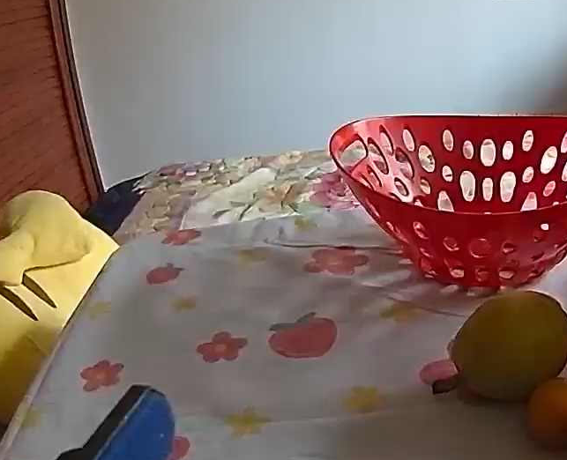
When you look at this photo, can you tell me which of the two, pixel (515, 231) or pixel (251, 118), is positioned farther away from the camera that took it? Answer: pixel (251, 118)
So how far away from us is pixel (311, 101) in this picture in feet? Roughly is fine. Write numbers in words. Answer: seven feet
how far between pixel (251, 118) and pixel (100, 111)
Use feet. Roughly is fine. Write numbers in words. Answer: two feet
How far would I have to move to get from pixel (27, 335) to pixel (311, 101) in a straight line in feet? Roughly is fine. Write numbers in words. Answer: six feet
